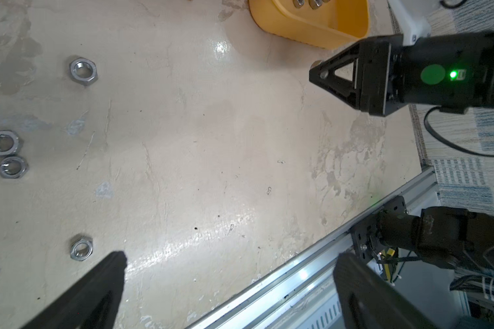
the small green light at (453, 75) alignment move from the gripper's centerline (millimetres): right by 176, then up by 51
